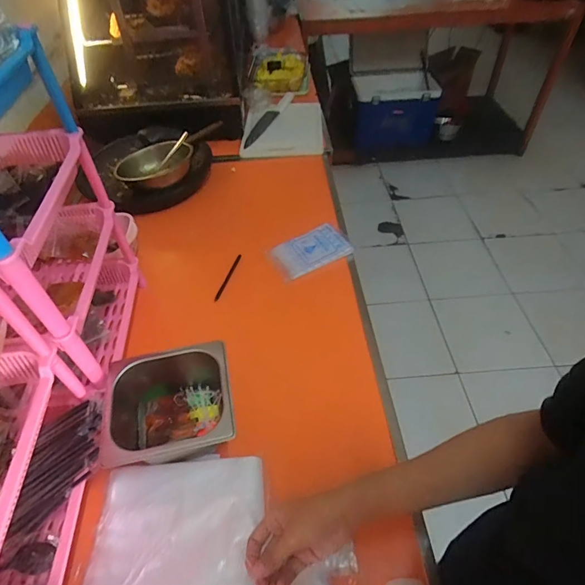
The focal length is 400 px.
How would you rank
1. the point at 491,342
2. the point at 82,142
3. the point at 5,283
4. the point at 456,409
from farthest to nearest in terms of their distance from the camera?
the point at 491,342 → the point at 456,409 → the point at 82,142 → the point at 5,283

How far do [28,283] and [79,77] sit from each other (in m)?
0.963

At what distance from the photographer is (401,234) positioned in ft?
7.647

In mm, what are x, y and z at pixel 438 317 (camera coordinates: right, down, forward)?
(688, 117, 1902)

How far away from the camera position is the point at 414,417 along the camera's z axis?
163.9cm

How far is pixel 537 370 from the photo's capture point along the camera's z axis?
1.659 meters

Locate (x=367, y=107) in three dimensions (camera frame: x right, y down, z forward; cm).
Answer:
(47.5, -117.5, 255.7)

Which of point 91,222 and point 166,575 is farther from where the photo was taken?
point 91,222

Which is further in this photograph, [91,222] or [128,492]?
[91,222]

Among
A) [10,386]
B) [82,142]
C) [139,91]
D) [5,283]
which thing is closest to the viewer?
[5,283]

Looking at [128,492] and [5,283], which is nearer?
[5,283]

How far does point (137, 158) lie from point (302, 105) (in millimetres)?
621

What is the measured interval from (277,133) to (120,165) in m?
0.524

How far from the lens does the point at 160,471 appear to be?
56.6 centimetres

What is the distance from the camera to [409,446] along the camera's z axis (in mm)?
1590

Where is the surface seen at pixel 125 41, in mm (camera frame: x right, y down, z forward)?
(-438, -659, 1058)

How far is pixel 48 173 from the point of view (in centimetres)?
56.3

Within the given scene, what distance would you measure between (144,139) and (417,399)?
4.554 ft

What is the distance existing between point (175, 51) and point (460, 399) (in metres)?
1.625

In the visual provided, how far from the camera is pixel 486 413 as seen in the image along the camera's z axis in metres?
1.704

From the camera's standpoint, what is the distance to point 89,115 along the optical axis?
1.242 meters

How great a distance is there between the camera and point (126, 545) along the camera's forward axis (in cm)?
51.4

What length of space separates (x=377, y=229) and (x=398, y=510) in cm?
204.8
